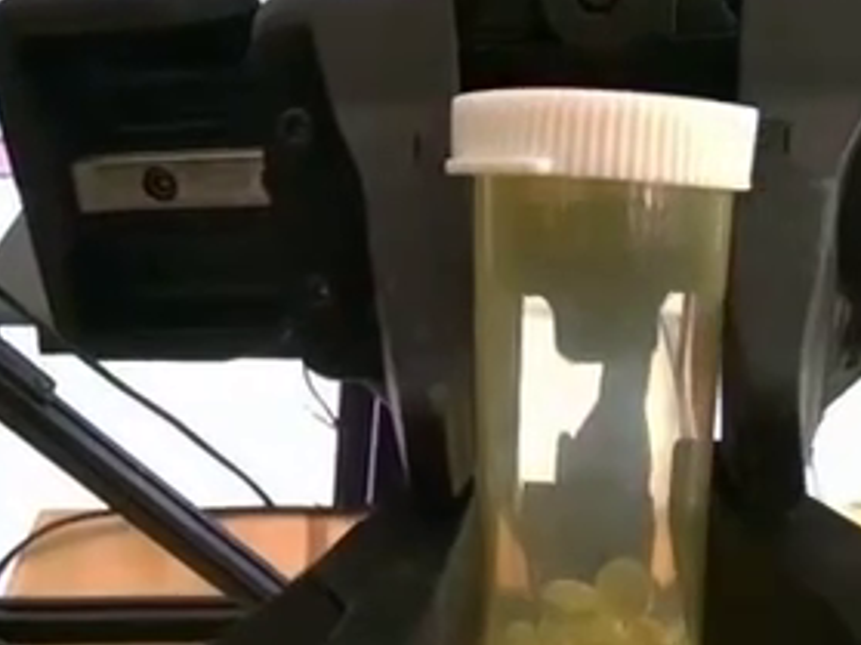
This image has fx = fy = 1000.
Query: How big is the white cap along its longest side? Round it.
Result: 3 centimetres.
